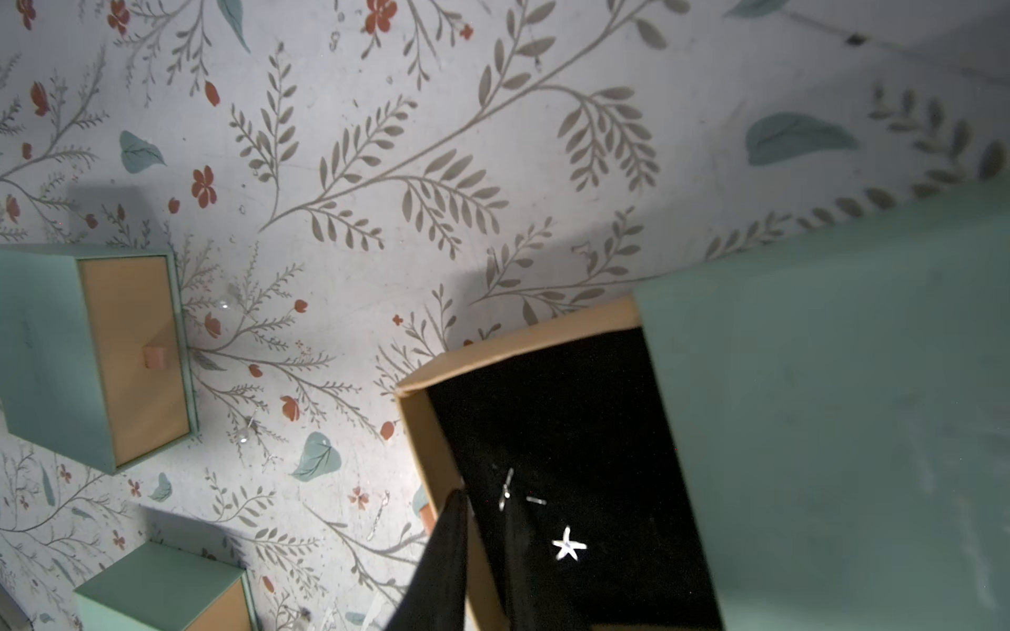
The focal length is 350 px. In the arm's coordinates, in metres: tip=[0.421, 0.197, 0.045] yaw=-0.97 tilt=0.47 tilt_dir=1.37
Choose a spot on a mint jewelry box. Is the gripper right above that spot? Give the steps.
Mint jewelry box: pixel (847, 409)
Going straight down, the gripper lands at: (510, 474)
Gap right in the picture ≈ 0.069 m
Gap up in the picture ≈ 0.037 m
Picture right, in the arm's axes = (cos(yaw), sin(yaw)) = (cos(-0.97), sin(-0.97)) = (0.565, -0.825)
Picture up, in the arm's axes = (-sin(yaw), cos(yaw)) = (0.825, 0.565)
Move = gap right · picture right + gap up · picture up = 0.069 · (0.565, -0.825) + 0.037 · (0.825, 0.565) = (0.070, -0.036) m
Target = tip + move = (0.421, 0.197) + (0.070, -0.036) = (0.491, 0.161) m
Distance to move = √(0.070² + (-0.036)²) = 0.079 m
Lined up (within 0.02 m)? 0.079 ≥ 0.02, so no
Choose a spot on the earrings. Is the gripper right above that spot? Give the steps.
Earrings: pixel (568, 545)
Going straight down, the gripper lands at: (510, 474)
Gap right in the picture ≈ 0.019 m
Gap up in the picture ≈ -0.018 m
Picture right, in the arm's axes = (cos(yaw), sin(yaw)) = (cos(-0.97), sin(-0.97)) = (0.565, -0.825)
Picture up, in the arm's axes = (-sin(yaw), cos(yaw)) = (0.825, 0.565)
Move = gap right · picture right + gap up · picture up = 0.019 · (0.565, -0.825) + (-0.018) · (0.825, 0.565) = (-0.004, -0.026) m
Target = tip + move = (0.421, 0.197) + (-0.004, -0.026) = (0.417, 0.171) m
Distance to move = √((-0.004)² + (-0.026)²) = 0.026 m
Lined up (within 0.02 m)? 0.026 ≥ 0.02, so no
